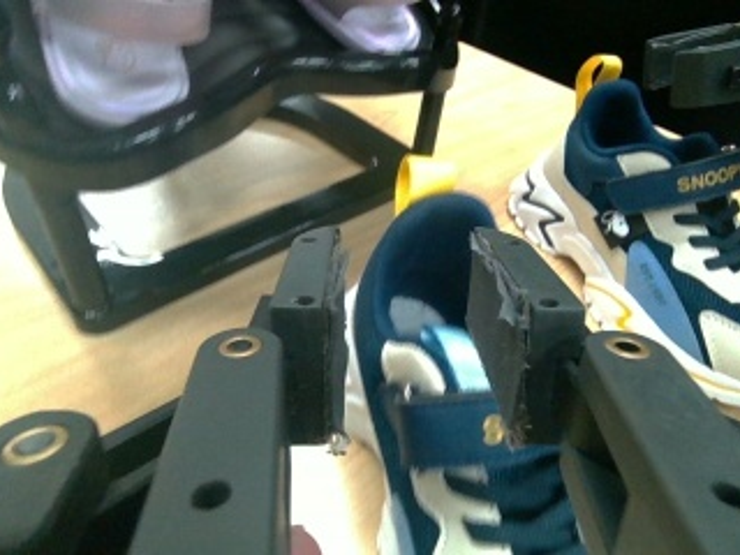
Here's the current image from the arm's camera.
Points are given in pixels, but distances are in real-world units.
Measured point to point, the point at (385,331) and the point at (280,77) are 15 cm apart.
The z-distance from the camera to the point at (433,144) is 38 cm.
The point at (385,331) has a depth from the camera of 18 cm.
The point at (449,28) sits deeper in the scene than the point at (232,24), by 5 cm.
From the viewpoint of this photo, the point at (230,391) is 6 cm away.
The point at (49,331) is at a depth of 26 cm.
